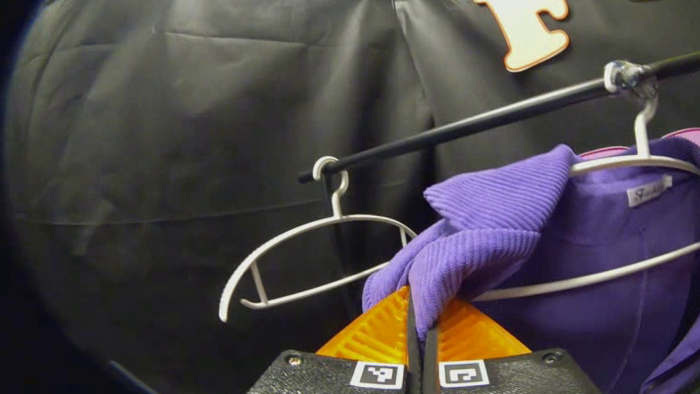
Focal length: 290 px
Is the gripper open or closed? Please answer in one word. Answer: Closed
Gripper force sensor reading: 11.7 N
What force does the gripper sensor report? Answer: 11.7 N
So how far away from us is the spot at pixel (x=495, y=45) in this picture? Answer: 52.4 centimeters.
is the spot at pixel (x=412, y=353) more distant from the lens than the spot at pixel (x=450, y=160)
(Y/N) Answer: N.
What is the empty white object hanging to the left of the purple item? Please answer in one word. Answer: Hanger
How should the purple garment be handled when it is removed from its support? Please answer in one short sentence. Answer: Grip the fabric gently and ease it off without pulling sharply.
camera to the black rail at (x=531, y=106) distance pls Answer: 18.9 centimeters.
